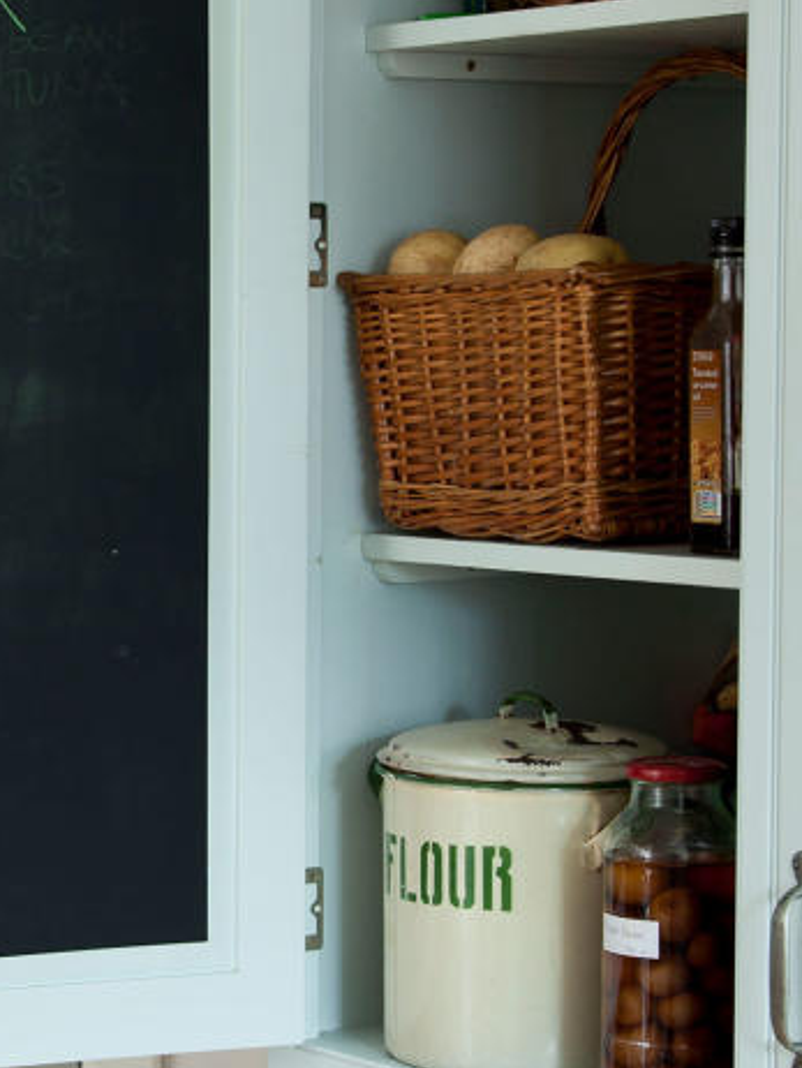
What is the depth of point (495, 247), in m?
1.95
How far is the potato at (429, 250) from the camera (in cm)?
198.7
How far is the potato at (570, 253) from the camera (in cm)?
190.0
